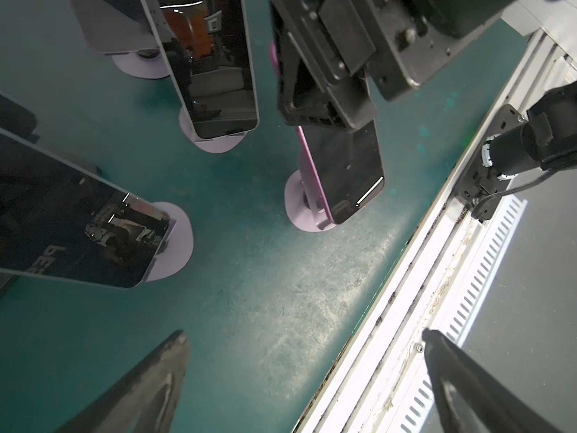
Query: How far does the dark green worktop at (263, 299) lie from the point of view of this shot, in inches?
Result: Around 11.7 in.
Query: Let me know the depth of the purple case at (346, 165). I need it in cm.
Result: Close to 20.0 cm.
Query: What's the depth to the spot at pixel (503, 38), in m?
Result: 0.413 m from the camera.
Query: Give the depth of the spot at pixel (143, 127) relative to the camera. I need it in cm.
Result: 30.7 cm, roughly.
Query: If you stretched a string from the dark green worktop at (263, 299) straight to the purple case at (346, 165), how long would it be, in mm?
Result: approx 184 mm
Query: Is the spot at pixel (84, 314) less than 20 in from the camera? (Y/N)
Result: Y
